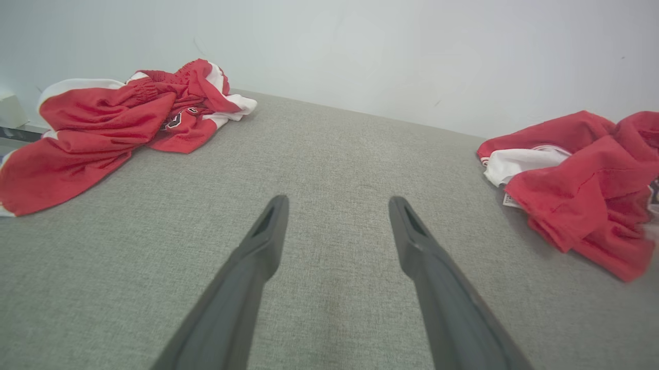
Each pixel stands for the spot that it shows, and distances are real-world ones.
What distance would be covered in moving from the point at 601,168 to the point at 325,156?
0.27 meters

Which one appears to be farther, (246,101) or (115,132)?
(246,101)

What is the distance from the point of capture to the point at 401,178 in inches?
10.97

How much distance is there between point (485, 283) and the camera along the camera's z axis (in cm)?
19.8

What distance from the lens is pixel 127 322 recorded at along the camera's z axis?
0.474 ft

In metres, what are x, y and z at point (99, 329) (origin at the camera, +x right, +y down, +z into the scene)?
(-0.137, 0.079, 0.140)

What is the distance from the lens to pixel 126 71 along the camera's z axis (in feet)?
1.95

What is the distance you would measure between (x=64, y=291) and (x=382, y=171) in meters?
0.28

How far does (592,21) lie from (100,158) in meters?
0.89

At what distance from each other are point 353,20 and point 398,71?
0.490 ft

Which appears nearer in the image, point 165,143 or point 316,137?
point 165,143

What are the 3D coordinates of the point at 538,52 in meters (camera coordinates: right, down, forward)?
(0.470, -0.327, 0.537)

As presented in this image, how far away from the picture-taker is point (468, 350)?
2.13 inches

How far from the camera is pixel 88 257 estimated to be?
0.17 meters

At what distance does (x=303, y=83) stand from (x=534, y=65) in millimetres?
540

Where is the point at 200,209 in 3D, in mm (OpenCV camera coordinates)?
(-110, 11, 207)

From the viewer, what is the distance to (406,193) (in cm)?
25.9

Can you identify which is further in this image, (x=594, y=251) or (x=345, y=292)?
(x=594, y=251)

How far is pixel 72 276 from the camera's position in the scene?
0.16 metres

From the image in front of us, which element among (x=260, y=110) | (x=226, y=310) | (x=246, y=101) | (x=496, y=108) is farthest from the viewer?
(x=496, y=108)

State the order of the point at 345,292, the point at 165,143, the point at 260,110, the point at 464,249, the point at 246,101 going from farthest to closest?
1. the point at 260,110
2. the point at 246,101
3. the point at 165,143
4. the point at 464,249
5. the point at 345,292

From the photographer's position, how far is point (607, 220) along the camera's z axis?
0.22 m

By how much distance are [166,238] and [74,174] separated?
4.54 inches
